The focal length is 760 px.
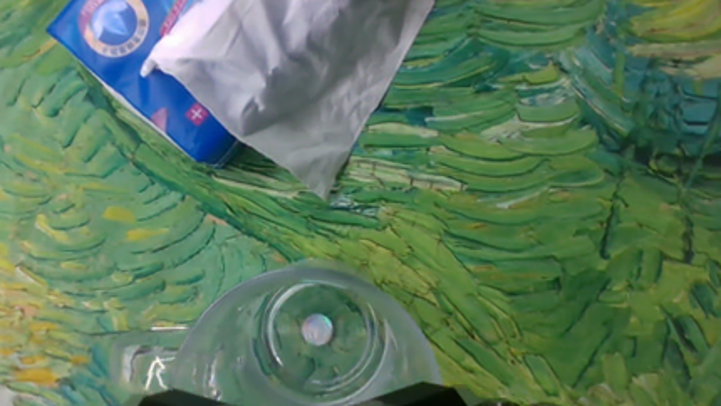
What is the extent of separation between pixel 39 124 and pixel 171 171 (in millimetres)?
72

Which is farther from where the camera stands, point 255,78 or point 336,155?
point 336,155

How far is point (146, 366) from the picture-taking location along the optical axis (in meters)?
0.375

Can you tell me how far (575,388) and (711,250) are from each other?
93 millimetres

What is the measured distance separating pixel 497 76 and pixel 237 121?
0.133m

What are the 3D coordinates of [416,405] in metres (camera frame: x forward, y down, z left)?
(0.153, 0.040, -0.011)

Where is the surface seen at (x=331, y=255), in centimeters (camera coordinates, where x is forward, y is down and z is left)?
(37.6, 2.6, 1.5)

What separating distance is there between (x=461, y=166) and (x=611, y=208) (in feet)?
0.244

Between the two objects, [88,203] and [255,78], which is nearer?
[255,78]

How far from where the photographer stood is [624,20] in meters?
0.377

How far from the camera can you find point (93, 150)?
0.374m

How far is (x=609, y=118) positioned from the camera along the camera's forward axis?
378mm

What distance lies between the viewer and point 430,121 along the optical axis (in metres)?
0.376

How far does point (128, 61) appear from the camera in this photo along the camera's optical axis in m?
0.329

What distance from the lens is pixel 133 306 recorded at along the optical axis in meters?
0.375

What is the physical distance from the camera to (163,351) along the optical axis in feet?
1.231

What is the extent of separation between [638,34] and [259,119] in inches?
7.48

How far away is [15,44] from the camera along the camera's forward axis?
373 mm

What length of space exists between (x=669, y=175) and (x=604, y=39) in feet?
0.239

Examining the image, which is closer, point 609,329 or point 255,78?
point 255,78

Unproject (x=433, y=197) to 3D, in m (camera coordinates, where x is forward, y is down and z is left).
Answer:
(0.377, -0.003, -0.036)
